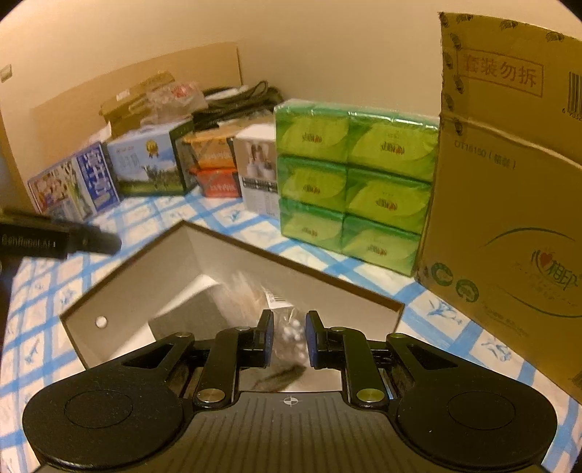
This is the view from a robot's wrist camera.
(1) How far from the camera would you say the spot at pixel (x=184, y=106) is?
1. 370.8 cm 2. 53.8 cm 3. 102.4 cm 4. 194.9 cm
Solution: 3.
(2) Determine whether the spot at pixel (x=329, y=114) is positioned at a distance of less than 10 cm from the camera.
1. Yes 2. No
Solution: 2.
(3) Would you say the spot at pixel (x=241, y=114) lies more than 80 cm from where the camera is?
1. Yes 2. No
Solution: 1.
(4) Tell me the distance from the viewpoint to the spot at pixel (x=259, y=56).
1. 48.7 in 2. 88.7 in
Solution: 1.
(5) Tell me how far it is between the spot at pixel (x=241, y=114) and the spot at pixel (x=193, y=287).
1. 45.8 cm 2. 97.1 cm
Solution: 2.
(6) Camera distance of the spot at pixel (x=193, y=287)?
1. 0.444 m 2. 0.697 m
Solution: 1.
